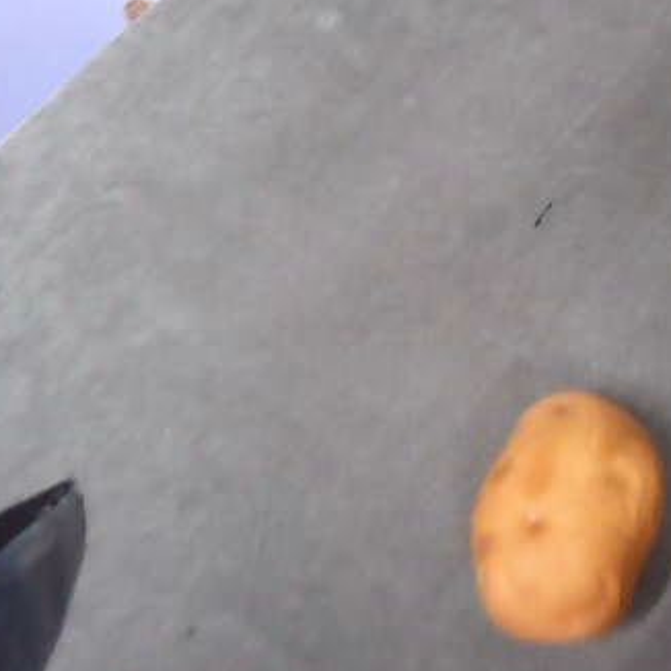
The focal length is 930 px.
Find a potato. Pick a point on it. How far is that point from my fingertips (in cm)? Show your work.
Where the fingertips would meet: pixel (419, 505), depth ≈ 13.4 cm
Potato: pixel (569, 511), depth ≈ 30.8 cm
Forward = object depth - fingertip depth = 30.8 - 13.4 = 17.4 cm
Right of the fingertips ≈ 5.0 cm
Down from the fingertips ≈ 3.6 cm
Distance = √(forward² + right² + down²) = √(17.4² + 5.0² + 3.6²) = 18.5 cm
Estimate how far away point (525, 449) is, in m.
0.325
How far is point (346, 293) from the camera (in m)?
0.446
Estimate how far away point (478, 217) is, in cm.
45.2
